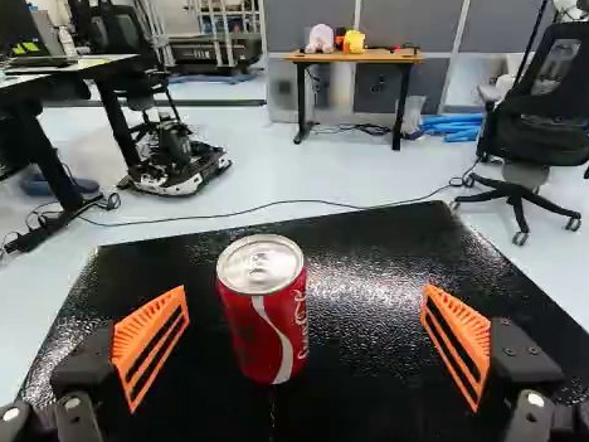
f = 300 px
- camera proximity the silver lid at (261, 266) vs pixel (29, 62): silver lid at (261, 266)
- camera proximity pixel (254, 295) vs pixel (510, 141): pixel (254, 295)
- camera proximity pixel (499, 4) vs pixel (42, 311): pixel (42, 311)
- true distance the silver lid at (261, 266) to pixel (42, 311) (metres): 1.58
- pixel (61, 134) depth (from camera) (metres): 3.21
- pixel (365, 140) range from camera (metres): 2.80
- pixel (499, 4) distance from pixel (365, 140) (metres): 1.44
- est. distance pixel (61, 134) to pixel (29, 62) (metres): 1.87
